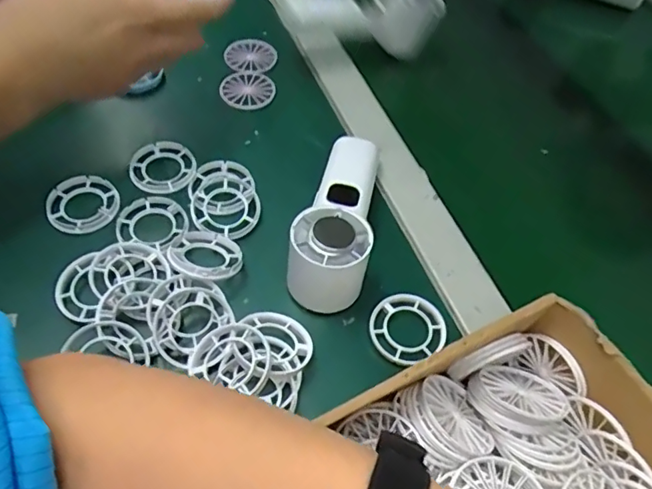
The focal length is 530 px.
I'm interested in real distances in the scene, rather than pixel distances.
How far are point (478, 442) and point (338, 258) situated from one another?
0.442ft

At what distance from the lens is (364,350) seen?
1.178ft

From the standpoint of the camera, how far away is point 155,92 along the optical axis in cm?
49.5

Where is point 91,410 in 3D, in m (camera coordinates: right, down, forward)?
(-0.092, 0.065, 0.207)

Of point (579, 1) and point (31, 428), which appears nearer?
point (31, 428)

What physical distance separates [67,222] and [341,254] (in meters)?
0.210

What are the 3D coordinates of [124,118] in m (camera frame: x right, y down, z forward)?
(-0.179, -0.112, 0.470)

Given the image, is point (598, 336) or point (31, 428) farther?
point (598, 336)

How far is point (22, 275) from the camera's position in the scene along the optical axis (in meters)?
0.393

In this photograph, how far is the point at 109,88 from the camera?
0.476 metres

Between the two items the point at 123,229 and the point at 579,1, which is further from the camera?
the point at 579,1

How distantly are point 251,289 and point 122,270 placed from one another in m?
0.090

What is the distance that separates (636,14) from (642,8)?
1.1 centimetres

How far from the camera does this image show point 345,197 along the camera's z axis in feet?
1.283

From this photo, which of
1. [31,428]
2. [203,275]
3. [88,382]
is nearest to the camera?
[31,428]

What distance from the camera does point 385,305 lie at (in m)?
0.373

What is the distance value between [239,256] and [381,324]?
11.2 cm

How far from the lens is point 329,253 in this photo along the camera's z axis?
0.341 m

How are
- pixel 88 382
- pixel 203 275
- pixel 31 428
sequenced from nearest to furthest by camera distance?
pixel 31 428 → pixel 88 382 → pixel 203 275

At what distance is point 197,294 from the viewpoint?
1.130 feet

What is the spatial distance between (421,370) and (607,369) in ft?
0.343

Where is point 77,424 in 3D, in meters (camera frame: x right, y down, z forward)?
(-0.096, 0.069, 0.204)

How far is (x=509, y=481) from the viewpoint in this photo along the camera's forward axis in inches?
10.91
